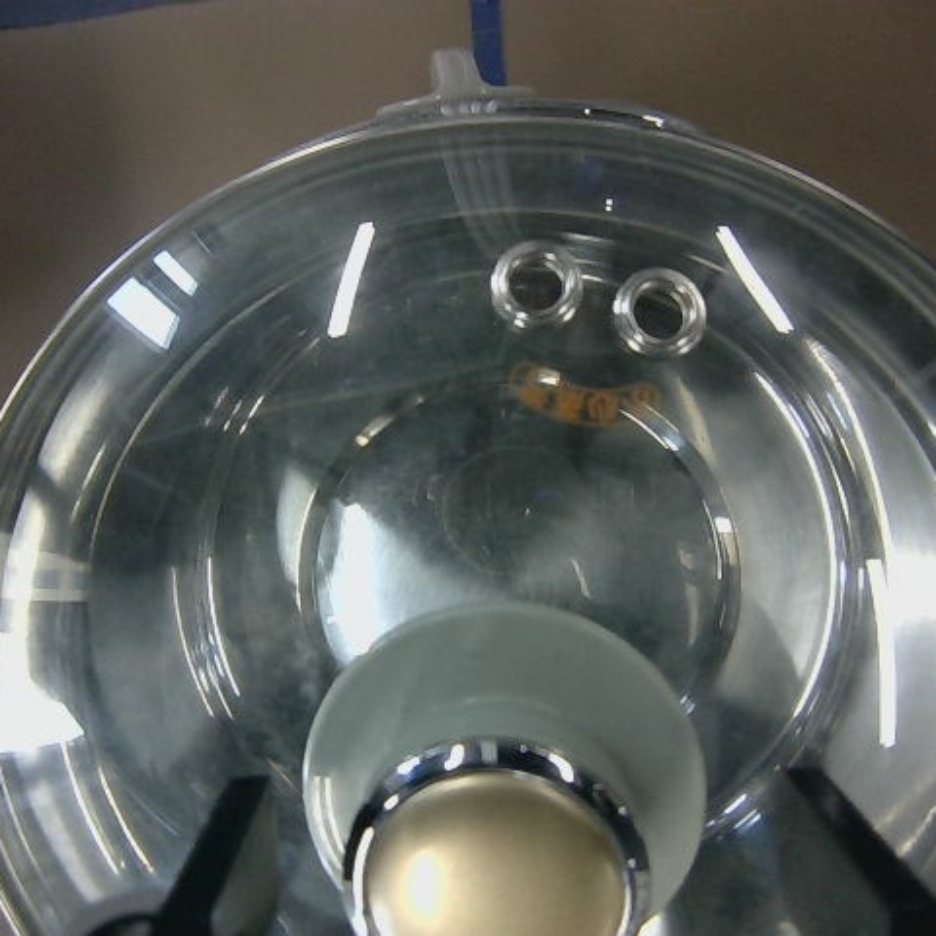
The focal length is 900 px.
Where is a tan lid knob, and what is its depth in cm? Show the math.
Location: (496, 853)
Edges: (367, 854), (619, 854)
Span in the image = 619 - 367 = 252 px
Actual span ≈ 3.7 cm
Depth = focal length * actual span / span in the image = 900 * 3.7 / 252 = 13.2 cm
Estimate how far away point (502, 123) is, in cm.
17.7
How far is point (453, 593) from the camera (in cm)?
28.3
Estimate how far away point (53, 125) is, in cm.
30.9
